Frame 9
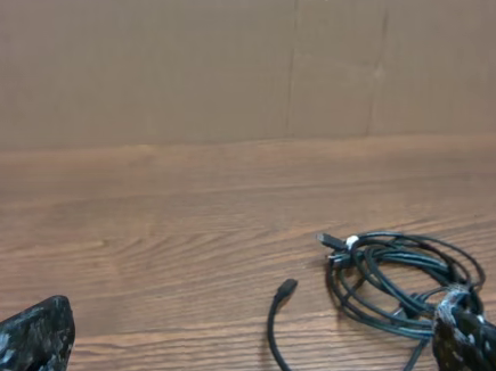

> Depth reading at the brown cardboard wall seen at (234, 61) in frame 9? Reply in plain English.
Looking through the camera, the brown cardboard wall seen at (234, 61) in frame 9 is about 570 mm away.
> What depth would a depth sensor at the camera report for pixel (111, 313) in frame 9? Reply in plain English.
The z-distance from the camera to pixel (111, 313) in frame 9 is 307 mm.
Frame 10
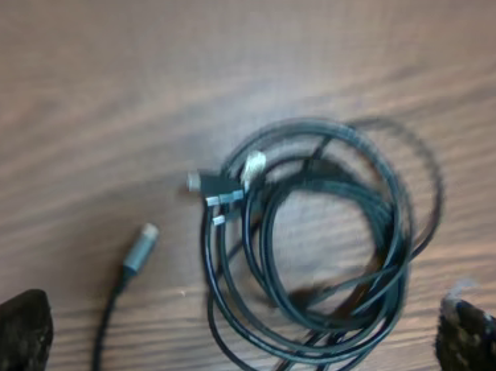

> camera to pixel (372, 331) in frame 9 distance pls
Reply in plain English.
Relative to the camera, pixel (372, 331) in frame 9 sits at a depth of 290 mm.
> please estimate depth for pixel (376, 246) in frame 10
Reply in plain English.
Seen from the camera, pixel (376, 246) in frame 10 lies at a depth of 272 mm.
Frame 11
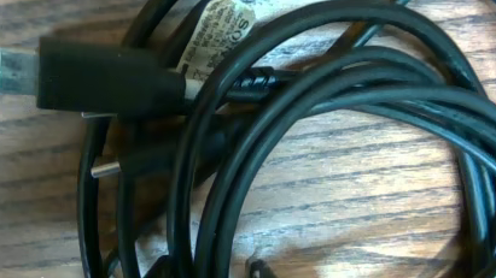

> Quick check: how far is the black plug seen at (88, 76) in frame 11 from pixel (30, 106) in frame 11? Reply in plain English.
The straight-line distance between the black plug seen at (88, 76) in frame 11 and pixel (30, 106) in frame 11 is 38 mm.
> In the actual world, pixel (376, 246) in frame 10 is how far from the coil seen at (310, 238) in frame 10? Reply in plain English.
The segment joining pixel (376, 246) in frame 10 and the coil seen at (310, 238) in frame 10 has a length of 43 mm.
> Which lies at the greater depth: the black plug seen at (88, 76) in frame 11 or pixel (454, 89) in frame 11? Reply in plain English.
For the black plug seen at (88, 76) in frame 11 versus pixel (454, 89) in frame 11, the deeper object is pixel (454, 89) in frame 11.
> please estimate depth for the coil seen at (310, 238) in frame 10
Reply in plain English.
The coil seen at (310, 238) in frame 10 is at a depth of 268 mm.
